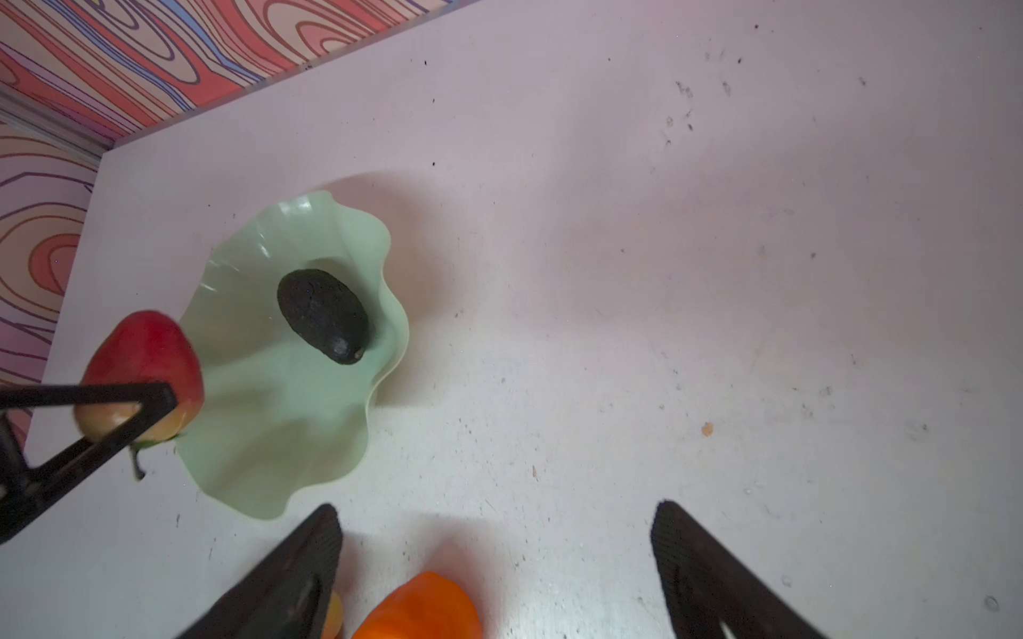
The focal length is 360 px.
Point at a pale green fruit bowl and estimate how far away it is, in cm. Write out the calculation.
Position in the image: (278, 433)
Edges: (185, 312), (375, 389)
Apparent span = sqrt((375 - 185)**2 + (389 - 312)**2) = 205 px
Real span ~ 18.7 cm
Distance from the camera = focal length * real span / apparent span = 360 * 18.7 / 205 = 32.8 cm
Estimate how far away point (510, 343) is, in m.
0.272
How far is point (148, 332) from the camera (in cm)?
22.4
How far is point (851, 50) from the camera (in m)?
0.233
